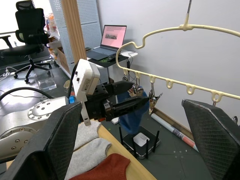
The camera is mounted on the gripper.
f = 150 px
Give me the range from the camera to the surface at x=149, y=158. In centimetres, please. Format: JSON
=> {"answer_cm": 103.4}
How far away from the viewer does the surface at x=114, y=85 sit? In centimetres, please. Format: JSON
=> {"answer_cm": 28.1}
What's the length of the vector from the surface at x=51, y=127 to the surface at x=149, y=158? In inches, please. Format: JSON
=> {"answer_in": 43.1}
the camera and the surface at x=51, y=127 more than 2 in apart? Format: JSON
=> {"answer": true}
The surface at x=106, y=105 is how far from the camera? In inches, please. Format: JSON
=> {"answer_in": 9.8}
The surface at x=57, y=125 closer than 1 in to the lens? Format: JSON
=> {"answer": false}
